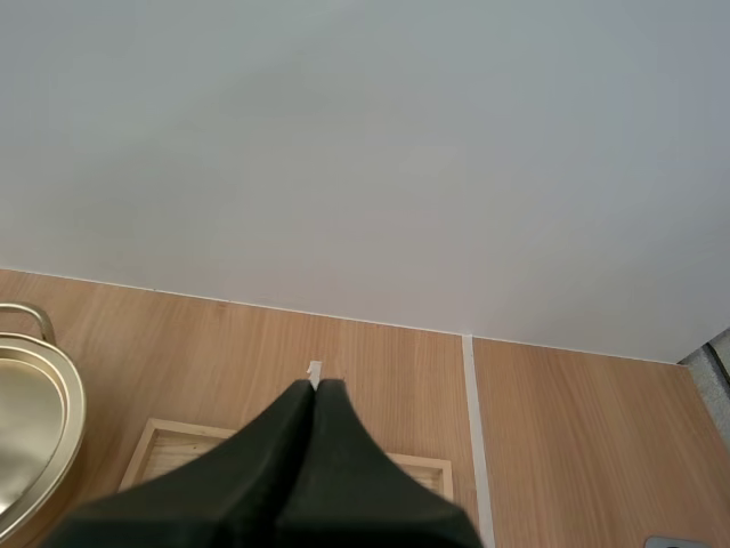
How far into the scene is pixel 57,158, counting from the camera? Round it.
about 14 inches
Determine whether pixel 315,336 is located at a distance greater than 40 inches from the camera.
no
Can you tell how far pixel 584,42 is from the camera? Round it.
about 10 inches
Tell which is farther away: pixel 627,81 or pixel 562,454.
pixel 562,454
